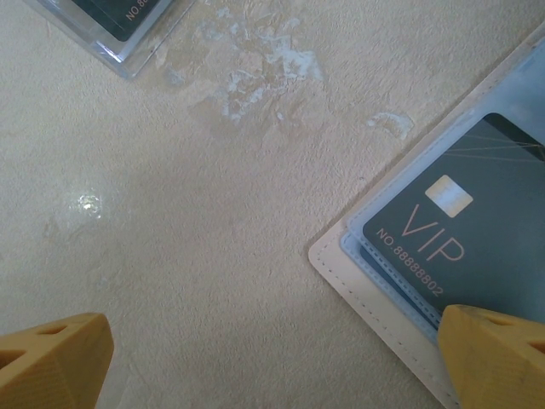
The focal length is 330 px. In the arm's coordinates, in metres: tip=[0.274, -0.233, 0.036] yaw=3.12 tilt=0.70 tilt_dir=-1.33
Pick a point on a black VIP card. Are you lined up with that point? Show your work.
Black VIP card: at (120, 16)
Where the gripper would land if lowered vertically: (284, 315)
Offset right in the picture ≈ -0.063 m
Offset up in the picture ≈ 0.115 m
Picture right, in the arm's axes = (cos(yaw), sin(yaw)) = (cos(3.12), sin(3.12)) = (-1.000, 0.022)
Picture up, in the arm's axes = (-sin(yaw), cos(yaw)) = (-0.022, -1.000)
Move = offset right × picture right + offset up × picture up = -0.063 × (-1.000, 0.022) + 0.115 × (-0.022, -1.000) = (0.060, -0.116) m
Target = tip + move = (0.274, -0.233) + (0.060, -0.116) = (0.334, -0.349) m
Distance to move = √(0.060² + (-0.116)²) = 0.131 m
Lined up (within 0.02 m)? 0.131 ≥ 0.02, so no
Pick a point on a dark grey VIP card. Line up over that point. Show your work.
Dark grey VIP card: at (461, 232)
Where the gripper would land if lowered vertically: (284, 315)
Offset right in the picture ≈ 0.056 m
Offset up in the picture ≈ 0.026 m
Picture right, in the arm's axes = (cos(yaw), sin(yaw)) = (cos(3.12), sin(3.12)) = (-1.000, 0.022)
Picture up, in the arm's axes = (-sin(yaw), cos(yaw)) = (-0.022, -1.000)
Move = offset right × picture right + offset up × picture up = 0.056 × (-1.000, 0.022) + 0.026 × (-0.022, -1.000) = (-0.057, -0.025) m
Target = tip + move = (0.274, -0.233) + (-0.057, -0.025) = (0.217, -0.258) m
Distance to move = √((-0.057)² + (-0.025)²) = 0.062 m
Lined up to begin with (within 0.02 m)? 0.062 ≥ 0.02, so no
